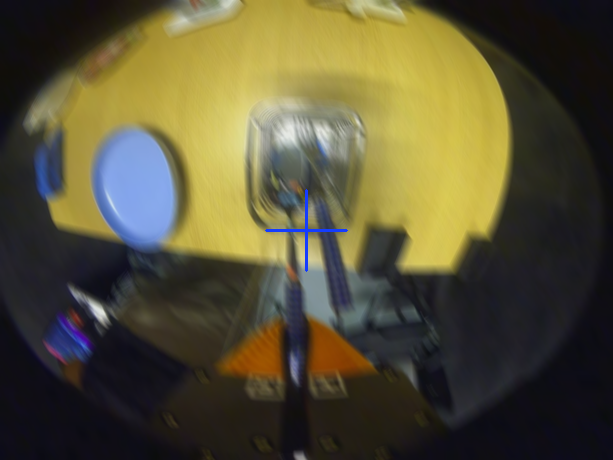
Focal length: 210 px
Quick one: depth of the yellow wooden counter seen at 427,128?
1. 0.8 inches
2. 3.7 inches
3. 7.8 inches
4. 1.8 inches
3. 7.8 inches
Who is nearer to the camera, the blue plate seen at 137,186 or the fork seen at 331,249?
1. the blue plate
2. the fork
2. the fork
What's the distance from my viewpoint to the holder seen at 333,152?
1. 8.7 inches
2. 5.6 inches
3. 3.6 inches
1. 8.7 inches
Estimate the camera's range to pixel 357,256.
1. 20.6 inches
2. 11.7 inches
2. 11.7 inches
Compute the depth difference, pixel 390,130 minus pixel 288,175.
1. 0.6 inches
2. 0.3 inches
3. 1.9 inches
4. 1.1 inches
3. 1.9 inches
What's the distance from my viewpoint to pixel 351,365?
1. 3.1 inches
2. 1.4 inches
1. 3.1 inches
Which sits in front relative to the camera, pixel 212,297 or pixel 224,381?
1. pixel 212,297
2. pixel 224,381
2. pixel 224,381
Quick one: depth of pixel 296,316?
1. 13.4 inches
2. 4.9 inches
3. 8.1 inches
2. 4.9 inches
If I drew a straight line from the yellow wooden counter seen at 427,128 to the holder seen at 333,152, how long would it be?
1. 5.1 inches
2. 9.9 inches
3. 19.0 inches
1. 5.1 inches
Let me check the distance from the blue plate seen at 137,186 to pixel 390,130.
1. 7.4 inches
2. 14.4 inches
2. 14.4 inches
